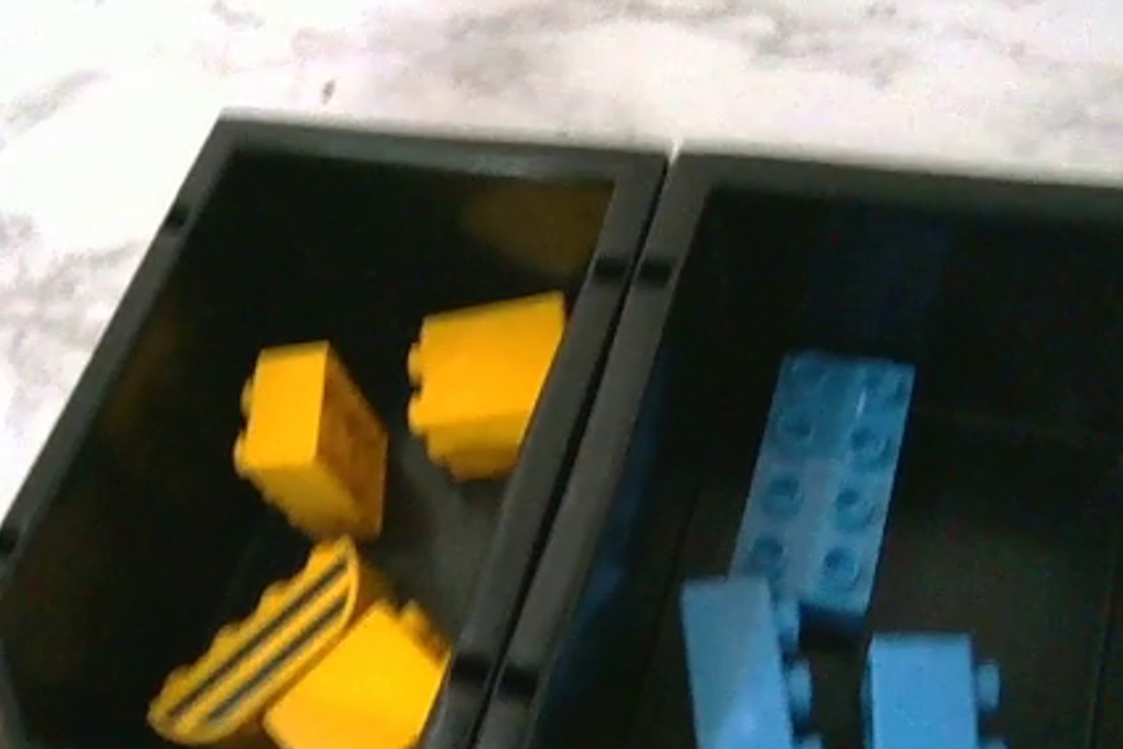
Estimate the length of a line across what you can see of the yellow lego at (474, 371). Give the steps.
Physical size ≈ 4.5 cm
Endpoints: (440, 463), (501, 303)
Apparent size = √((501 − 440)² + (463 − 303)²) = 171 px
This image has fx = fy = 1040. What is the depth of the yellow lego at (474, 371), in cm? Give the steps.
Distance from the camera = focal length × physical size / apparent size = 1040 × 4.5 / 171 = 27.4 cm
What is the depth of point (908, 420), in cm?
26.3
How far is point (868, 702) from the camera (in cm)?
21.4
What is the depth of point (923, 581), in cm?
24.6
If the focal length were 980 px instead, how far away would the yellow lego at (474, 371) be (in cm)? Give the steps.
Distance from the camera = focal length × physical size / apparent size = 980 × 4.5 / 171 = 25.8 cm
